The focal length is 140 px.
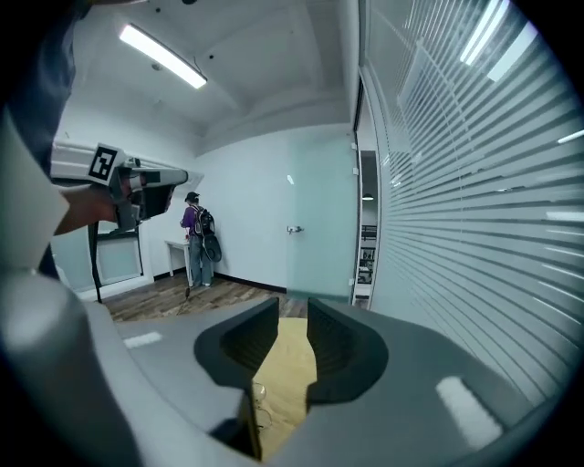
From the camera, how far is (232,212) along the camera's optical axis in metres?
2.200

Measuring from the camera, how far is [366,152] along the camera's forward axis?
63.60 inches

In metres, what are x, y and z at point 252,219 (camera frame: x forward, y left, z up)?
(2.079, 0.624, 0.223)

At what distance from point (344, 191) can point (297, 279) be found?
132.0 centimetres

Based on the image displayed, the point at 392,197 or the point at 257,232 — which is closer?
the point at 392,197

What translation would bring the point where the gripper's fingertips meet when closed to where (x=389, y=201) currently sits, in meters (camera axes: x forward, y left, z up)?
(0.503, -0.499, 0.220)

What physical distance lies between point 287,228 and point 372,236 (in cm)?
116.0

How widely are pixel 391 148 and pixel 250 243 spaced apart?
2.042 meters

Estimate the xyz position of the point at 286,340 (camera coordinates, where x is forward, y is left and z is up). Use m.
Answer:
(0.360, 0.020, -0.328)

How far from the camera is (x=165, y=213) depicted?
213.2 centimetres

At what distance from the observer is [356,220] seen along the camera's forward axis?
159.0 cm

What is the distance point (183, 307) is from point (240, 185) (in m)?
1.984

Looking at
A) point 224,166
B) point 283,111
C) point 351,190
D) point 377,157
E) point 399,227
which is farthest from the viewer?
point 224,166

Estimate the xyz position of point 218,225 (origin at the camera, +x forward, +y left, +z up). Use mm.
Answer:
(2326, 1345, 146)

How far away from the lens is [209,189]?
2.367 m

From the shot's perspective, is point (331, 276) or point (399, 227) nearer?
point (399, 227)

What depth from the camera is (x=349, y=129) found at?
4.919 ft

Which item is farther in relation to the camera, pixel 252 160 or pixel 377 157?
pixel 252 160

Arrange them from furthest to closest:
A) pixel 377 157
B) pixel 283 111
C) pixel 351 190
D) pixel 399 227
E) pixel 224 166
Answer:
1. pixel 224 166
2. pixel 283 111
3. pixel 351 190
4. pixel 377 157
5. pixel 399 227

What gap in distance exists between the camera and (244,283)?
7.309 ft

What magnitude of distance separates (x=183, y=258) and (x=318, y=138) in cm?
340.4

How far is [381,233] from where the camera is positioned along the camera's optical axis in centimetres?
69.6

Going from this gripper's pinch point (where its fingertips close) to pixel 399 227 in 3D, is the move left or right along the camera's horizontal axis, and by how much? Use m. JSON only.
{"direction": "right", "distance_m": 0.471}

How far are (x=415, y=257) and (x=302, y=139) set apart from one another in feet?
6.499

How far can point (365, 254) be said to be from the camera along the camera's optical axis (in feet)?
5.950

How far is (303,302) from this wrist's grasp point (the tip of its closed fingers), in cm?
191.2

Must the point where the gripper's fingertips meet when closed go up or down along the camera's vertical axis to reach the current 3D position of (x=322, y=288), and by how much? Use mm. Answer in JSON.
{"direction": "down", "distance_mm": 694}
